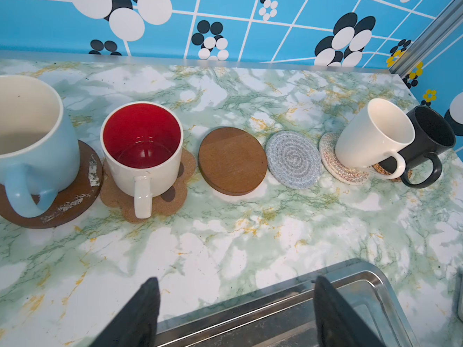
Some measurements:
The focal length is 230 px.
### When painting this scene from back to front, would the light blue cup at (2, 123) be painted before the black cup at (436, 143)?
no

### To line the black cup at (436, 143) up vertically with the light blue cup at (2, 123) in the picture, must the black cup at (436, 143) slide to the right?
no

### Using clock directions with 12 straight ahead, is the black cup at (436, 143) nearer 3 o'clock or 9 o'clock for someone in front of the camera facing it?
9 o'clock

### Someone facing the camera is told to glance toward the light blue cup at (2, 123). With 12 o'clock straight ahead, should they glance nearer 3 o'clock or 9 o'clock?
3 o'clock

